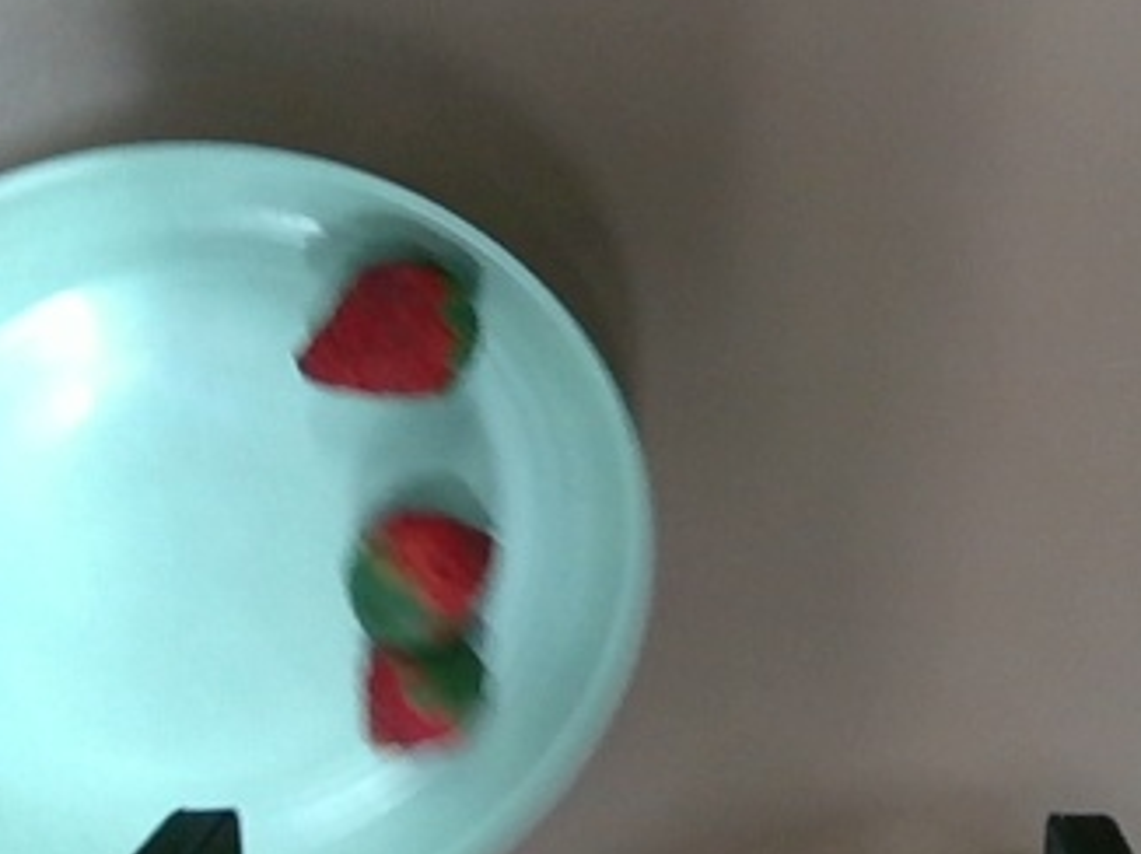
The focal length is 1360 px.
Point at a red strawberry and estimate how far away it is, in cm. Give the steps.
Location: (400, 330)
Opposite edges: (360, 389), (447, 271)
Span in pixels = sqrt((447 - 360)^2 + (389 - 271)^2) = 147 px
Real span: about 3.2 cm
Distance from the camera = focal length * real span / span in pixels = 1360 * 3.2 / 147 = 29.6 cm
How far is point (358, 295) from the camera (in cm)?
29.5
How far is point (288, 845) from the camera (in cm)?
33.8
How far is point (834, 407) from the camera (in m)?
0.368
